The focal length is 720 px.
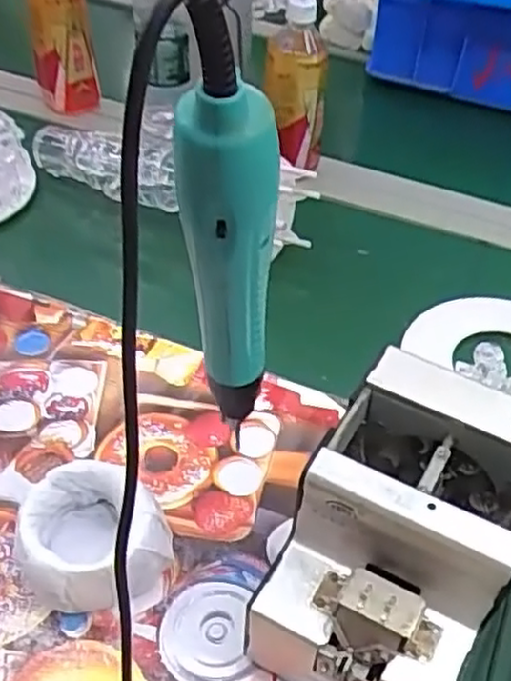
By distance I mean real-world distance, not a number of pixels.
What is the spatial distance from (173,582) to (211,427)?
146mm

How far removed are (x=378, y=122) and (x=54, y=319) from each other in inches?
25.17

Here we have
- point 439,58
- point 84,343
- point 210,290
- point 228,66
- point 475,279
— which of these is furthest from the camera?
point 439,58

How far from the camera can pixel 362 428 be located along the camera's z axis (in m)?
0.469

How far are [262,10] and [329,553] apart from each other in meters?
1.084

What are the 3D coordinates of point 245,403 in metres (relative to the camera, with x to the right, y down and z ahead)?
(-0.006, 0.038, 0.423)

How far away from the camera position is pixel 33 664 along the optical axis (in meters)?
0.443

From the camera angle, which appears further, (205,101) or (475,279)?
(475,279)

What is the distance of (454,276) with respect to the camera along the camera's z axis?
2.663ft

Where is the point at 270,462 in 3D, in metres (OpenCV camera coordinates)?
(0.012, 0.100, 0.576)

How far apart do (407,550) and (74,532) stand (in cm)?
24.9

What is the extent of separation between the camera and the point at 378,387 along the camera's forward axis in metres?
0.444

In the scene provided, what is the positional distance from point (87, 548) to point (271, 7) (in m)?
1.051

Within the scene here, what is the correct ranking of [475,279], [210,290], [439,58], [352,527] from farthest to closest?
[439,58] > [475,279] > [352,527] > [210,290]

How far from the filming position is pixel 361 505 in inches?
15.10

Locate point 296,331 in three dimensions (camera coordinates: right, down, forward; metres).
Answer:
(0.048, -0.007, 0.835)

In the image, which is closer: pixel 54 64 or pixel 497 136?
pixel 54 64

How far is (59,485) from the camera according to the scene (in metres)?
0.481

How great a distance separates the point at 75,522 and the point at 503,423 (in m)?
0.301

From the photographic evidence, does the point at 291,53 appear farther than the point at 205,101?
Yes

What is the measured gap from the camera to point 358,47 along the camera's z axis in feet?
3.776

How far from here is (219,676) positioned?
0.444 m

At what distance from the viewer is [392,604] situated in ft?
1.236
